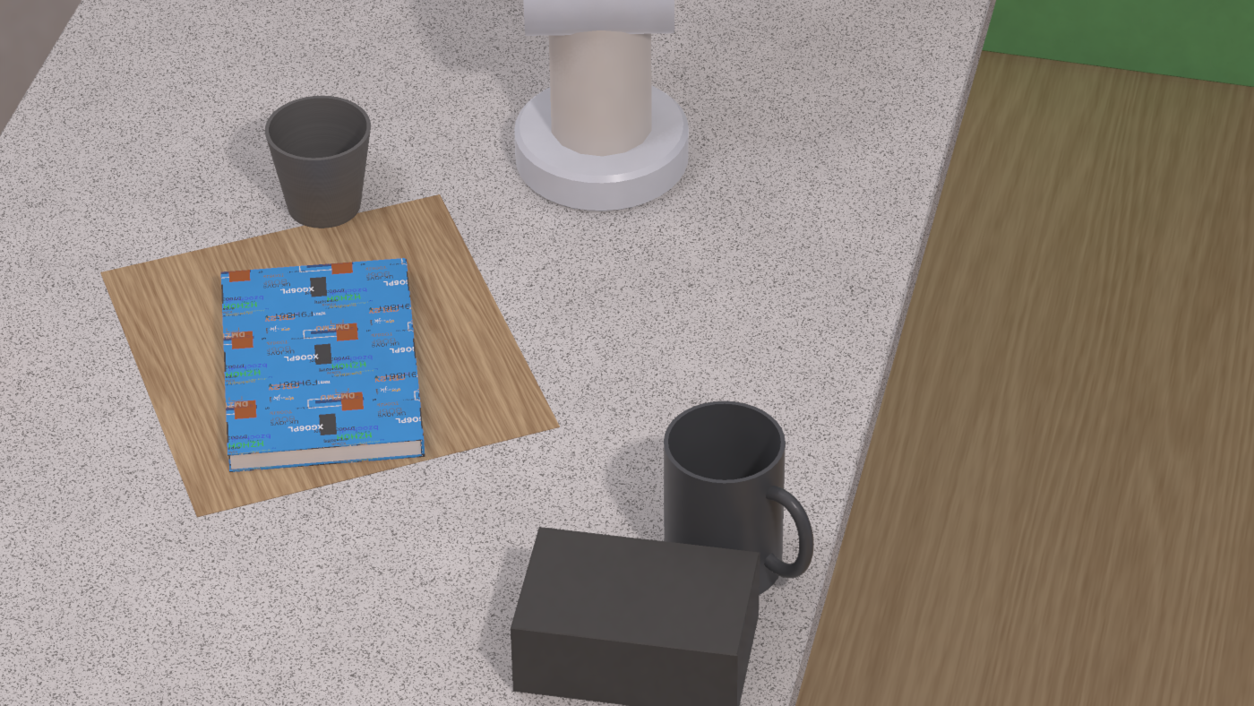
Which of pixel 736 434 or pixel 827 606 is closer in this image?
pixel 736 434

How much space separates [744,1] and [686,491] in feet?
2.30

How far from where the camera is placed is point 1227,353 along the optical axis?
4.13m

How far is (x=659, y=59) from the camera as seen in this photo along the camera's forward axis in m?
2.98

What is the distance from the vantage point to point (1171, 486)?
396.9cm

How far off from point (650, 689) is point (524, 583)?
0.11 metres

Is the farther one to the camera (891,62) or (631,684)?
(891,62)

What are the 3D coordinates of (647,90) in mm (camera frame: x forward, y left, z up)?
(2822, -15, 202)

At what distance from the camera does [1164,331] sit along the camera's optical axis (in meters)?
4.16

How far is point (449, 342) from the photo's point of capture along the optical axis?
2722 mm

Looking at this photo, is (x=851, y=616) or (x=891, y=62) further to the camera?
(x=851, y=616)

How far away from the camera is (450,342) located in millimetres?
2722

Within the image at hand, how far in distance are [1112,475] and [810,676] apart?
45.0 cm

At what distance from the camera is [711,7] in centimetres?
303.8

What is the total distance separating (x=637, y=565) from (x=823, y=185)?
507 mm

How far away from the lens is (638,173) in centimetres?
281.9

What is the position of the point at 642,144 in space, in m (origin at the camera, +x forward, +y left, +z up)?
(2.843, -0.012, 0.161)
